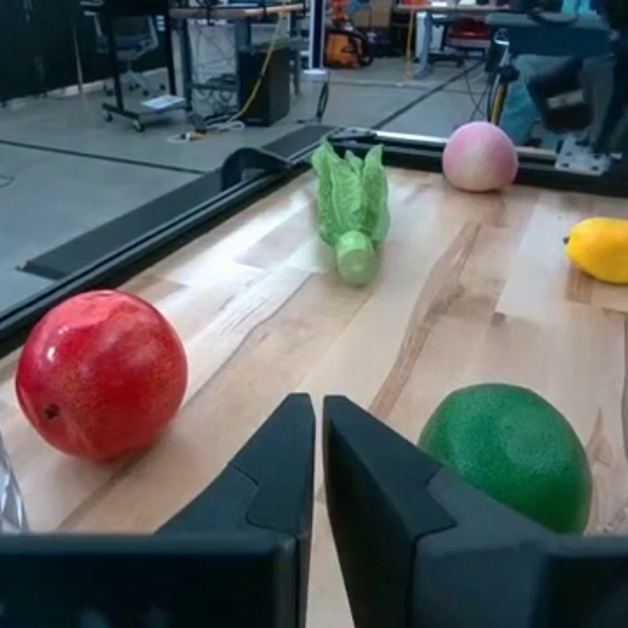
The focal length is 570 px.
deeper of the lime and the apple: The apple.
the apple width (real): 3.0 inches.
